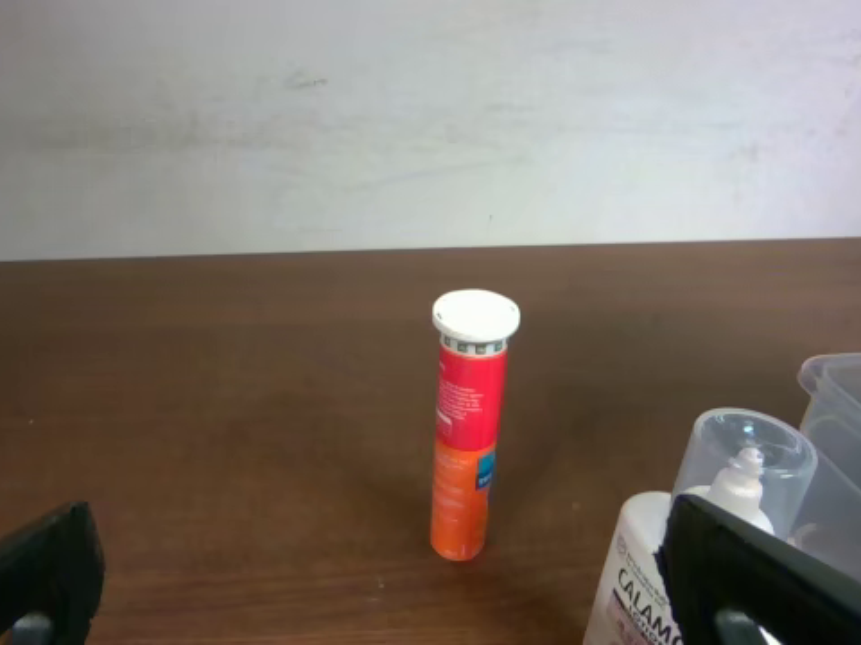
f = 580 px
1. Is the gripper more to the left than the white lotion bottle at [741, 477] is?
Yes
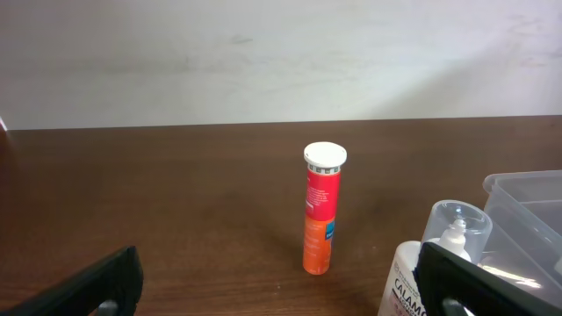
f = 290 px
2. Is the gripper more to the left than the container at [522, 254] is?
Yes
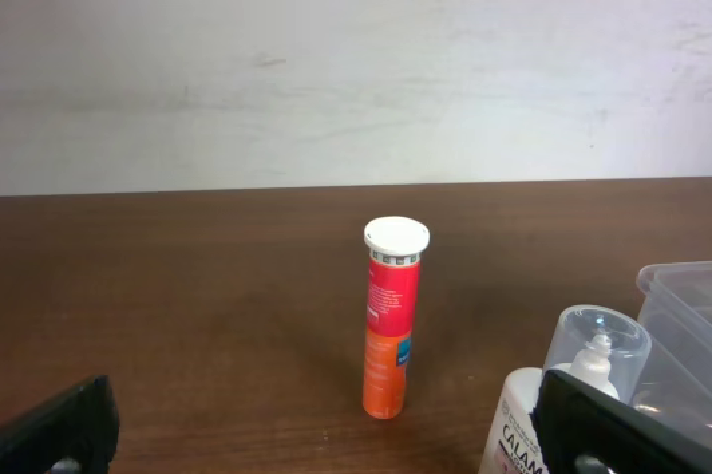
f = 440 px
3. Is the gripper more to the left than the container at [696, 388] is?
Yes
